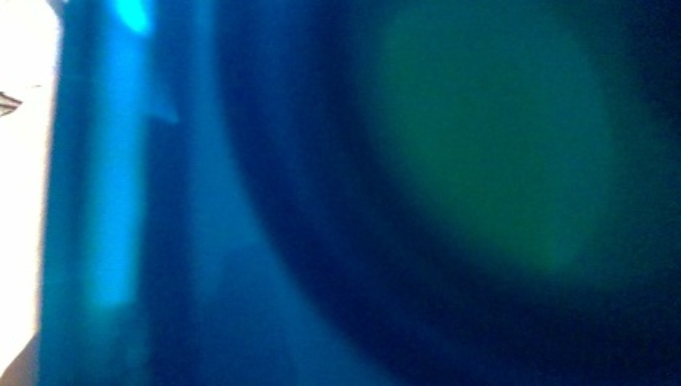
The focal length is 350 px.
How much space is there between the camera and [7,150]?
0.27 metres

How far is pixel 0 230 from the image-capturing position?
257 millimetres

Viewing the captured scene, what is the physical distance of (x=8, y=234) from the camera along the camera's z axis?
0.26 m

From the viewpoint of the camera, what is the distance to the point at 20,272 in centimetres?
24.7

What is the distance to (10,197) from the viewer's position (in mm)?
264
